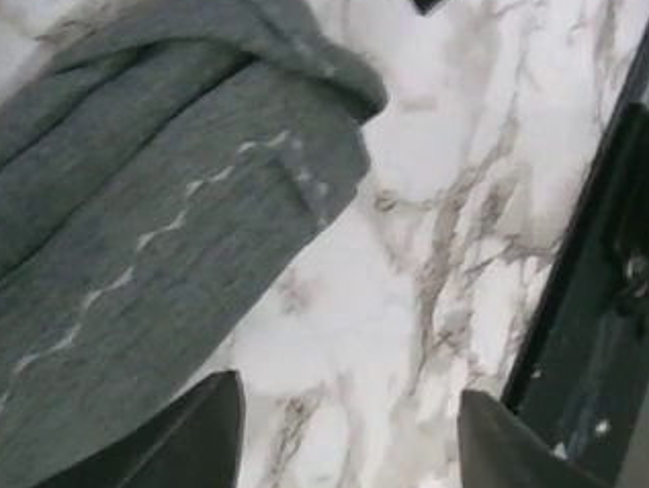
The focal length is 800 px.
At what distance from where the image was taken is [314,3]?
0.289m

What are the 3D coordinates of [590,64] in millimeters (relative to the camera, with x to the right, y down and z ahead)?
(149, -100, 449)

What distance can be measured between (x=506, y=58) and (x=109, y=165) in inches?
9.31

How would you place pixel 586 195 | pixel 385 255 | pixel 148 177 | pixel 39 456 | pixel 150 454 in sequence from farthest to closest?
1. pixel 586 195
2. pixel 385 255
3. pixel 148 177
4. pixel 39 456
5. pixel 150 454

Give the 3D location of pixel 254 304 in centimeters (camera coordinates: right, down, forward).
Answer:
(-2.3, 2.0, 26.8)

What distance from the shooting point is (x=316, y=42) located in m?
0.242

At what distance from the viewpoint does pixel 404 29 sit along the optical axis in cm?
32.6

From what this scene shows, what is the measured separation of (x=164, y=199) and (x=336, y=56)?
7.0cm

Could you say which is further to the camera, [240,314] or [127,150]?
[240,314]

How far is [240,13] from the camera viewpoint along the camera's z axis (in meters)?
0.225

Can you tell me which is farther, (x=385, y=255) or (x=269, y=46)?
(x=385, y=255)

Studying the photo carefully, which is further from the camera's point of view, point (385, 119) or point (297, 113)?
point (385, 119)

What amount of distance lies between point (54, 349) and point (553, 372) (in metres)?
0.297

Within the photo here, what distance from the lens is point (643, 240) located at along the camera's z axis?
1.588 feet

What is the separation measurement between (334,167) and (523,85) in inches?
6.88

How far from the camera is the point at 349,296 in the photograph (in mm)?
301

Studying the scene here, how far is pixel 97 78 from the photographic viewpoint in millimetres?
210

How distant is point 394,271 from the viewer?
321 mm

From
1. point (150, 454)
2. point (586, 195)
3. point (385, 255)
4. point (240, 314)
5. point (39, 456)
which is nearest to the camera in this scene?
point (150, 454)

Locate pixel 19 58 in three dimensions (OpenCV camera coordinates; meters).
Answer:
(-0.077, -0.047, 0.212)

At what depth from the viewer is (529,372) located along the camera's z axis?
15.82 inches

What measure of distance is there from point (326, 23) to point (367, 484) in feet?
0.570

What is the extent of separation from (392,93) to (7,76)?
15.5cm
